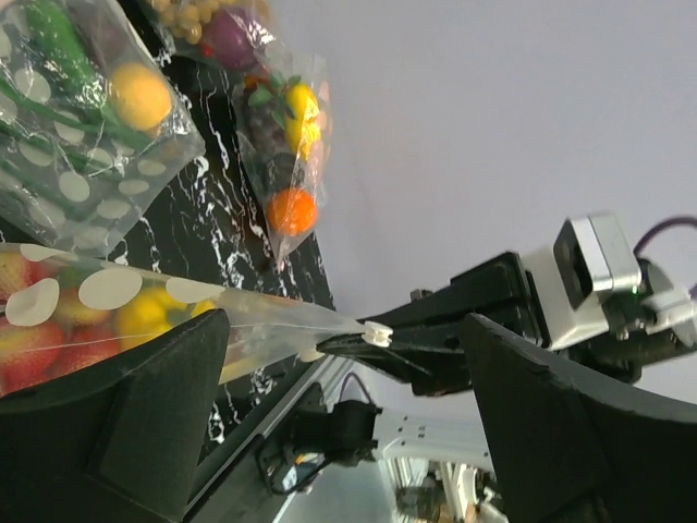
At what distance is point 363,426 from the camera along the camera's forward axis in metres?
0.60

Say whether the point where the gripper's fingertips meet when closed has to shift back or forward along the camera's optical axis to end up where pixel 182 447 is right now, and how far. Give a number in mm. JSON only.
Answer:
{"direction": "back", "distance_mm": 41}

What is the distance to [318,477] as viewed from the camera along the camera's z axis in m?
0.73

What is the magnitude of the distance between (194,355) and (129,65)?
431 mm

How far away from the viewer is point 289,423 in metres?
0.66

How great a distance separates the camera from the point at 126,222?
0.40m

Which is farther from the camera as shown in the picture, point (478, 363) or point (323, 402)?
point (323, 402)

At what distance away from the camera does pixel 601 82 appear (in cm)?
63.0

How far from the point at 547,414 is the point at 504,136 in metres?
0.71

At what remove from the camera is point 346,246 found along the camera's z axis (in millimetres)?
889

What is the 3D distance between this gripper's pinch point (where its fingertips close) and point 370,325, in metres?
0.11

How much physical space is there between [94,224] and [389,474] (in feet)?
2.94

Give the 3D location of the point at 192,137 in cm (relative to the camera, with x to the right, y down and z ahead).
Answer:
(-18.2, -14.7, 48.6)

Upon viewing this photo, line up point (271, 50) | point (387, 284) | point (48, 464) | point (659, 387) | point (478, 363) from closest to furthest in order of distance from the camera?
1. point (48, 464)
2. point (478, 363)
3. point (271, 50)
4. point (659, 387)
5. point (387, 284)

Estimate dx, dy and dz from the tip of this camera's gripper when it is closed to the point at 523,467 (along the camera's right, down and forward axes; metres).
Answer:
(0.042, 0.027, -0.052)

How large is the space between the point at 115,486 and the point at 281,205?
0.58 metres

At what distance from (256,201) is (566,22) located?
0.54m

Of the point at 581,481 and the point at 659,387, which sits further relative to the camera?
the point at 659,387

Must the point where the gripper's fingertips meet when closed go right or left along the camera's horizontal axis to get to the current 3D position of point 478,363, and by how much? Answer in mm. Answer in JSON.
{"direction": "right", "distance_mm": 42}

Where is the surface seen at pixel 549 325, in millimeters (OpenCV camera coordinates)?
(114, 34, 242)

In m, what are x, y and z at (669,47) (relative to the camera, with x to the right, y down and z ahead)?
(0.443, -0.303, 0.584)

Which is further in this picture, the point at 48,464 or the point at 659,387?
the point at 659,387

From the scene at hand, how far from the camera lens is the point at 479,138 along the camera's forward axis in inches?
28.75

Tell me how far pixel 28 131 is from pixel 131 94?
10.1 centimetres

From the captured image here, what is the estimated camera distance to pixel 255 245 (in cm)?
65.3

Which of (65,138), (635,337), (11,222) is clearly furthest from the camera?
(65,138)

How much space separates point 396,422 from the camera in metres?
0.60
